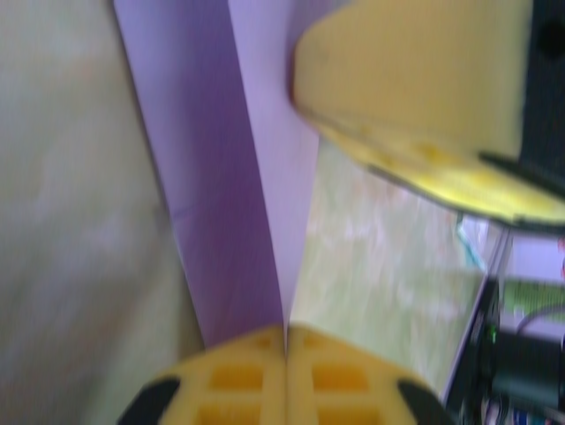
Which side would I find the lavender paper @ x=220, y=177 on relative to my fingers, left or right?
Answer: left
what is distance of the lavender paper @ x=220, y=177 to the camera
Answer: 73 mm
